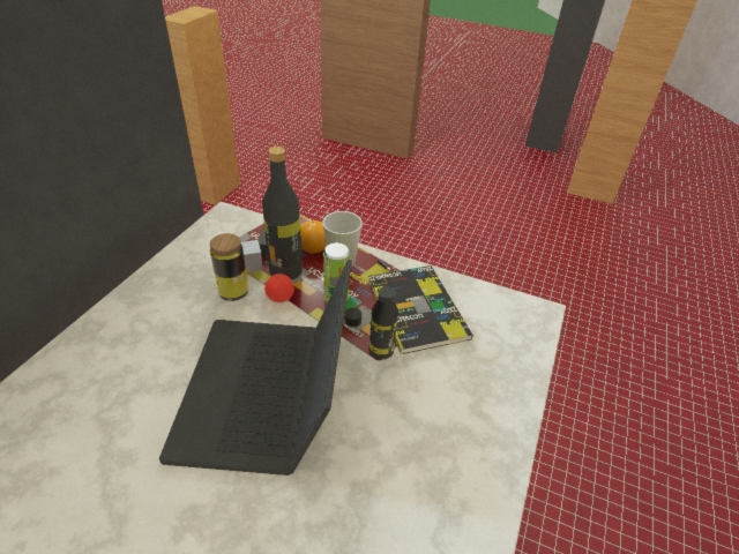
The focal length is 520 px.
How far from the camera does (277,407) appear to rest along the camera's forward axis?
0.906 m

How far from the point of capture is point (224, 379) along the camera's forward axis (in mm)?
948

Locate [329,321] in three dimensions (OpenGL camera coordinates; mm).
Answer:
(-69, -77, -904)

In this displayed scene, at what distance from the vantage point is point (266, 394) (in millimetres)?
928

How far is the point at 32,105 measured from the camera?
919mm

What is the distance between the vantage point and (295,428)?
0.879 m

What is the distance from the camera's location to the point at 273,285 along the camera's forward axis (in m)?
1.081

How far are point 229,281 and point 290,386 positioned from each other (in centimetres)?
27.0

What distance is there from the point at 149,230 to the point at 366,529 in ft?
2.925

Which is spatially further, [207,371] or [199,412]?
[207,371]

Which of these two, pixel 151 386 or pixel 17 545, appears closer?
pixel 17 545

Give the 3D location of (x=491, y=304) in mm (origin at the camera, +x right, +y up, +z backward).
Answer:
(267, -60, -1147)

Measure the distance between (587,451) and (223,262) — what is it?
121.4 cm

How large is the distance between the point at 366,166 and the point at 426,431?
81.77 inches

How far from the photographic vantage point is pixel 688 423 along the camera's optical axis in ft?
5.452

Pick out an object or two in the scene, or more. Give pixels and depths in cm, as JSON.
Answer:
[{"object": "jar", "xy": [229, 267], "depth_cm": 104.8}, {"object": "book", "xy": [422, 309], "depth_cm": 109.9}, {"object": "cup", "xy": [343, 225], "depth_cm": 120.4}, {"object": "bottle", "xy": [383, 324], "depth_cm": 94.8}]

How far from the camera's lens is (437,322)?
1.073 m

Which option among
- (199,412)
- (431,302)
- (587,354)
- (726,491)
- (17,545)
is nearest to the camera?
(17,545)
